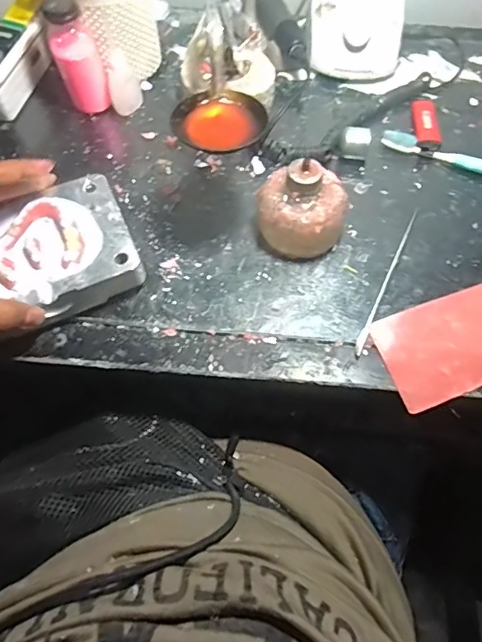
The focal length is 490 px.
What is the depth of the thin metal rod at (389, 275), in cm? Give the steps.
Opposite edges: (413, 213), (355, 357)
Actual size ≈ 13.4 cm
Apparent size = √((413 - 355)² + (357 - 213)²) = 155 px
Depth = focal length × actual size / apparent size = 490 × 13.4 / 155 = 42.4 cm
